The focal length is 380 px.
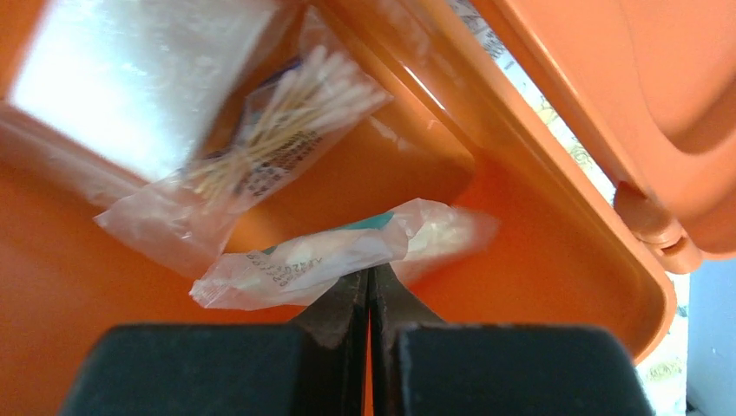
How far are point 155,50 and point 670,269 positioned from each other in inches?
7.25

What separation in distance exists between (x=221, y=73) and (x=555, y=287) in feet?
0.510

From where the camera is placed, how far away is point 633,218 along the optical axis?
3.51 inches

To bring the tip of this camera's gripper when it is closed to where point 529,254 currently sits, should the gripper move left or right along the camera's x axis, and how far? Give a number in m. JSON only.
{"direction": "right", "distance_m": 0.067}

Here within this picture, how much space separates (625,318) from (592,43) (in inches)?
3.22

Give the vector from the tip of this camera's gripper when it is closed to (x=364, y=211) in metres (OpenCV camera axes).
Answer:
(-0.003, -0.019, 0.065)

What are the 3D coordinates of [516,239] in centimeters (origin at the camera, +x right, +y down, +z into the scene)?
(6.4, 1.2, 16.6)

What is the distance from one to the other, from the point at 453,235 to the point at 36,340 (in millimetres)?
154

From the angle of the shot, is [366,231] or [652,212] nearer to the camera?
[652,212]

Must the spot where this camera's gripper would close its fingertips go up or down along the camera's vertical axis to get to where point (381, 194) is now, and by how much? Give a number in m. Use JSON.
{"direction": "up", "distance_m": 0.028}

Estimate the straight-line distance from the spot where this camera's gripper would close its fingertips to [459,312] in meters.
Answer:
0.055

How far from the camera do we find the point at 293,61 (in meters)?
0.165

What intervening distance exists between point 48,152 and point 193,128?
0.064 metres

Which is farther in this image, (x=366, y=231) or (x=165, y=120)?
(x=165, y=120)

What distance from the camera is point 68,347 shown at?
0.127 metres

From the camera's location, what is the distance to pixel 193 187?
172 millimetres

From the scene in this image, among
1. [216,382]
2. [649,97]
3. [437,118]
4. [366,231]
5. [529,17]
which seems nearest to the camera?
[216,382]

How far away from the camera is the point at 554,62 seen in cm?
7.6

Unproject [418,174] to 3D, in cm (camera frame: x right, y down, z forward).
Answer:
(2.6, -2.1, 20.8)

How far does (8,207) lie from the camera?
5.68 inches

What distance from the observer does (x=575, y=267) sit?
0.440 feet

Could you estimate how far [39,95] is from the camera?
0.479 feet

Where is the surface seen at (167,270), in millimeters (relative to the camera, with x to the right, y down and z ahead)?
(-96, 28, 176)

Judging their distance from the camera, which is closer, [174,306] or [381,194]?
[174,306]

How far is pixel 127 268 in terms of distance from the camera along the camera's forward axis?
162mm

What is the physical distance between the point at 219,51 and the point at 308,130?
4.8 cm

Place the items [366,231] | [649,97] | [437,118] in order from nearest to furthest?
[649,97], [366,231], [437,118]
